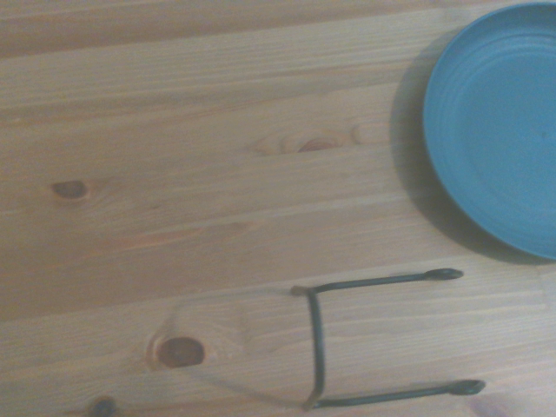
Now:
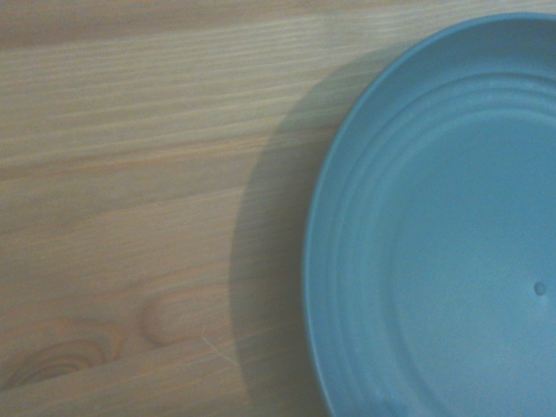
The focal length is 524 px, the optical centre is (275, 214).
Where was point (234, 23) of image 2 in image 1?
[399, 12]
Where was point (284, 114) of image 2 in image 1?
[420, 52]
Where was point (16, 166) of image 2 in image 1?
[305, 69]
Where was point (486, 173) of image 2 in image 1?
[522, 82]
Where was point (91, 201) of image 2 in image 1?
[333, 85]
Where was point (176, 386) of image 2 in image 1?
[365, 159]
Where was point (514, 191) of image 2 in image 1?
[537, 92]
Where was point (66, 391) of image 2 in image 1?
[322, 155]
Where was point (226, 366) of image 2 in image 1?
[386, 155]
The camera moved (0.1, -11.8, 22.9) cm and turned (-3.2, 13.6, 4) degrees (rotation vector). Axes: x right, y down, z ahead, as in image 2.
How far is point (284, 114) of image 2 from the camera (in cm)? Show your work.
Same point in image 1: (420, 52)
Lens distortion: small
With the camera's turn undone = (420, 52) rotated by (3.2, -13.6, -4) degrees = (281, 20)
Shift in y = 20 − 114 = -94 px
Pixels from centre = 20 − 214 = -194 px
Depth = (focal length × move down − pixels from centre × move ahead) ÷ shift = (524 × (-11.8) − (-194) × 22.9) ÷ (-94) = (-6183.2 − (-4442.6)) ÷ (-94) = -1740.6 ÷ (-94) = 18.5 cm
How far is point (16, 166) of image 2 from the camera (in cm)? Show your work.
Same point in image 1: (305, 69)
Lens distortion: small
With the camera's turn undone = (305, 69) rotated by (3.2, -13.6, -4) degrees = (167, 37)
Shift in x = 167 − 16 = 151 px
Pixels from centre = 167 − 275 = -108 px
Depth = (focal length × move right − pixels from centre × move ahead) ÷ shift = (524 × 0.1 − (-108) × 22.9) ÷ 151 = (52.4 − (-2473.2)) ÷ 151 = 2525.6 ÷ 151 = 16.7 cm
